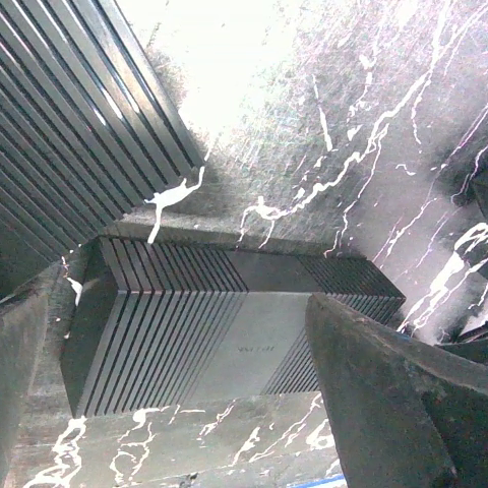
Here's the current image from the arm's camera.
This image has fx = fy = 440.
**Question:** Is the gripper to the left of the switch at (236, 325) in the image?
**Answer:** yes

